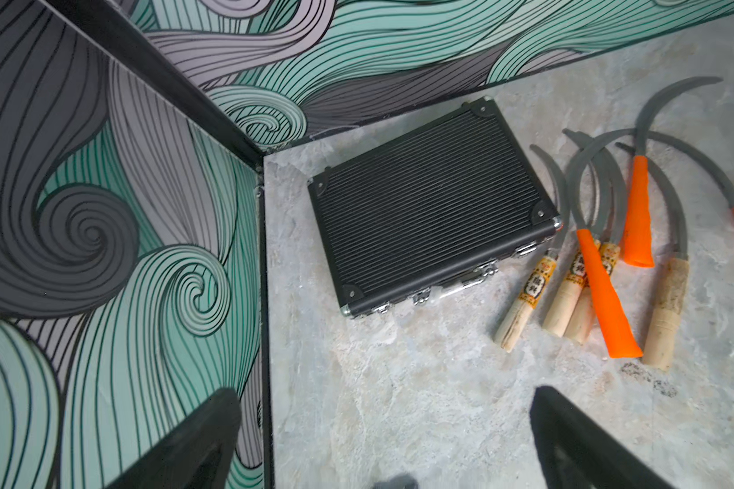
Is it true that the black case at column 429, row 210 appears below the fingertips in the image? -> no
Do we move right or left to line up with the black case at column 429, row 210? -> right
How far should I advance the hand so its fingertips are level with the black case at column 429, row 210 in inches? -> 12.0 inches
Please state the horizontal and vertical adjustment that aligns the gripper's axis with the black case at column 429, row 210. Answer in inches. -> right 2.4 inches, then down 2.9 inches
